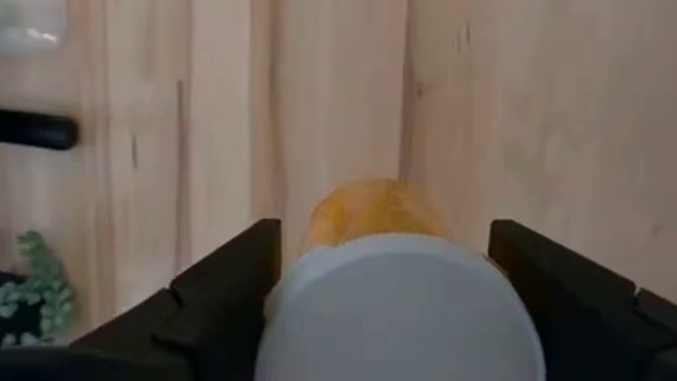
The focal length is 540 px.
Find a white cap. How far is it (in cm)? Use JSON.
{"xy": [400, 368], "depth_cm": 8.2}
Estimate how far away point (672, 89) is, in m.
0.23
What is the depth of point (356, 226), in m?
0.09
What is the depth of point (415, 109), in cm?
27.4
